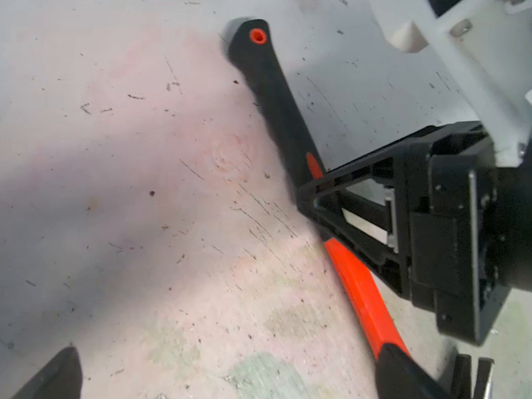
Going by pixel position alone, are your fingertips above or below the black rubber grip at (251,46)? In the image, the fingertips are below the black rubber grip at (251,46).
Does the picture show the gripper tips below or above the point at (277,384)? In the picture, the gripper tips are above the point at (277,384).
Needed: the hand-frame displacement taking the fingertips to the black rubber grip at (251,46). Shift 1.6 centimetres right, 4.7 centimetres up and 17.3 centimetres forward.
